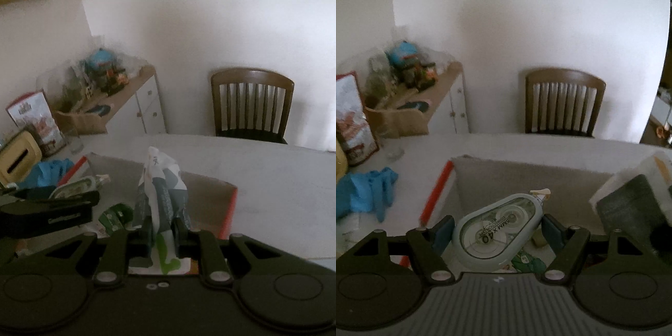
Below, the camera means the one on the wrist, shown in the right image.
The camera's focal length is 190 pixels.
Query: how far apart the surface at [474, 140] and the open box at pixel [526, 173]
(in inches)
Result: About 9.5 in.
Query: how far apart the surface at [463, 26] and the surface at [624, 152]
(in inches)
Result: About 35.0 in.
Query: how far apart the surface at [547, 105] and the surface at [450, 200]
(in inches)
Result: About 35.8 in.
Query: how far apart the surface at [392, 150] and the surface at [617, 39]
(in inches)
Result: About 46.3 in.
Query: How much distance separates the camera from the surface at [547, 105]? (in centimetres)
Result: That's 99.8 cm.
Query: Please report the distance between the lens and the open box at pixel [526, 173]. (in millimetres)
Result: Close to 233 mm.
